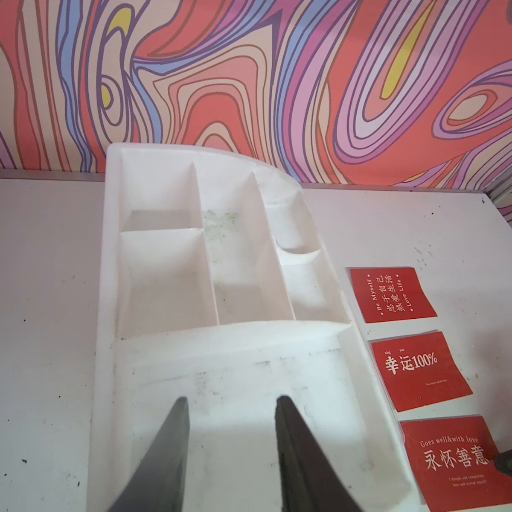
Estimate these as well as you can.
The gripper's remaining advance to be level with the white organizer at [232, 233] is 0.168 m.
